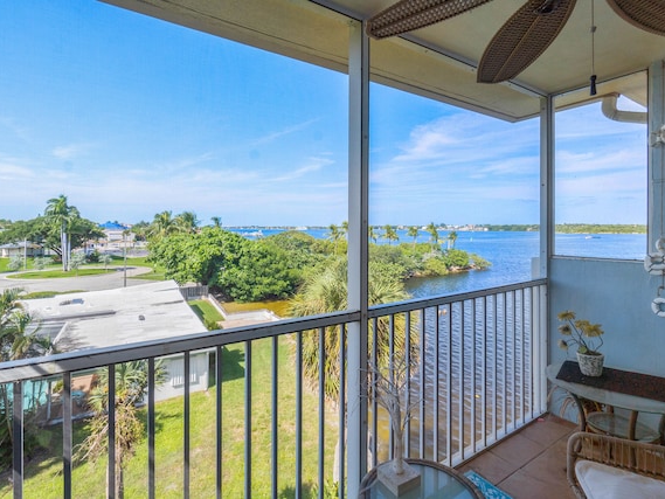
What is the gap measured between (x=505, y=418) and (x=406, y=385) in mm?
1505

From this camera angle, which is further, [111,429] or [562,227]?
[562,227]

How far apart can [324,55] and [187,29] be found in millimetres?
768

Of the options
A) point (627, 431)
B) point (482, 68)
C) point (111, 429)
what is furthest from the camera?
point (627, 431)

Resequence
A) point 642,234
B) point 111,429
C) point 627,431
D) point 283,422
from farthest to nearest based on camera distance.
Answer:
point 283,422 → point 642,234 → point 627,431 → point 111,429

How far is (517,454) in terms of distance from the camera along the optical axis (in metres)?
2.27

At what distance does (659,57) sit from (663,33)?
4.29ft

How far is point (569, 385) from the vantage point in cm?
197

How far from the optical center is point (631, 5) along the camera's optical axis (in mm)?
1117

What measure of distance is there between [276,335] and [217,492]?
2.23ft

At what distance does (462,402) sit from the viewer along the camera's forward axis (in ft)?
7.48

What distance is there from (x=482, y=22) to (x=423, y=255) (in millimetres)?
1544

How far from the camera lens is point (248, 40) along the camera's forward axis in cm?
185

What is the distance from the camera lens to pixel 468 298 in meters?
2.20

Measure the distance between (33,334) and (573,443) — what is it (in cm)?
228

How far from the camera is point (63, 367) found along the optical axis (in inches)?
42.4

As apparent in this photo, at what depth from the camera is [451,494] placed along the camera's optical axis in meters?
1.28

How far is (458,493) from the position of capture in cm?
128

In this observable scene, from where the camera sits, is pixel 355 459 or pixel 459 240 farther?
pixel 459 240

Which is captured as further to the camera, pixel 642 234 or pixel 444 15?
pixel 642 234

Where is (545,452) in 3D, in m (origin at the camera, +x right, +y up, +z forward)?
(1.45, -1.38, 2.27)

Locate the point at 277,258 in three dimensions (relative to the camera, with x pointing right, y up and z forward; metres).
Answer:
(-0.40, -0.07, 2.41)

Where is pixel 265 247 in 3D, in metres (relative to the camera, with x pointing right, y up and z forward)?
(-0.45, 0.02, 2.26)
